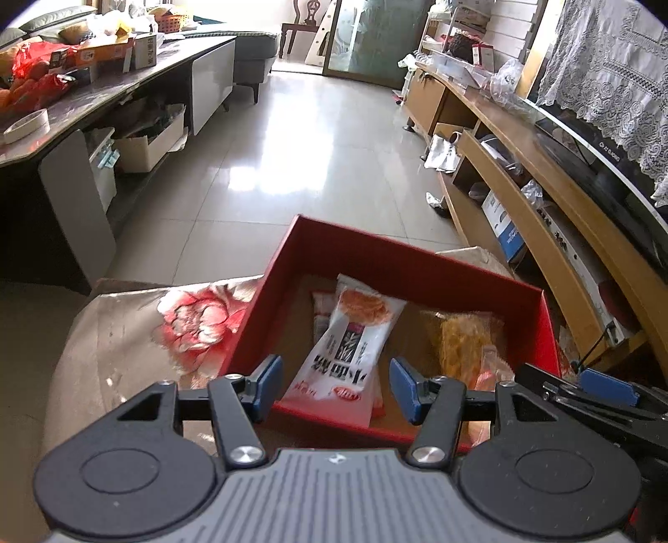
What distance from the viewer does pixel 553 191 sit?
16.14 inches

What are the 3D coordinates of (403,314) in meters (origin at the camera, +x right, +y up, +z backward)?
(0.068, -0.024, -0.315)

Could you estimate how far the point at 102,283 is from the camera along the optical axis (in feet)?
0.980

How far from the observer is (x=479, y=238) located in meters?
0.705

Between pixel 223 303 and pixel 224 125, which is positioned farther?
pixel 224 125

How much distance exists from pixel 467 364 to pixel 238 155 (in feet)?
3.351

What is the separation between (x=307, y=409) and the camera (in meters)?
0.219

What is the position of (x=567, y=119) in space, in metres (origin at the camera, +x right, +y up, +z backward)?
(0.595, 0.442, -0.545)

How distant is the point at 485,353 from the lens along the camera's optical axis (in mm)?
249

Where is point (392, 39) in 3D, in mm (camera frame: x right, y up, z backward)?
(443, 1990, -1845)

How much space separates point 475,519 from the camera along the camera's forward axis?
3.9 centimetres

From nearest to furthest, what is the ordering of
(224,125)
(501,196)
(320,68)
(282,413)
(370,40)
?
(282,413) → (501,196) → (224,125) → (370,40) → (320,68)

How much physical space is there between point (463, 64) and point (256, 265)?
0.987 meters

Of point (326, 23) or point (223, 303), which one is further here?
point (326, 23)

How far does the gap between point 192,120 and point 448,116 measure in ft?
3.044

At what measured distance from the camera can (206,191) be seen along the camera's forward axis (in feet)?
2.696

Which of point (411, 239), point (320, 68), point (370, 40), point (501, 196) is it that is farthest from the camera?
point (320, 68)

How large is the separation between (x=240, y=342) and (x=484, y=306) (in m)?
0.249

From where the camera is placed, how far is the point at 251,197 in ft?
2.751

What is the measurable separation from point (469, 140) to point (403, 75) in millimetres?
1950

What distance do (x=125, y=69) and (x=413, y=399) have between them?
847 millimetres

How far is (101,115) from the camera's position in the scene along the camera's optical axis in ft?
1.130

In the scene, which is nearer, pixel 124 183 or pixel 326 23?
pixel 124 183
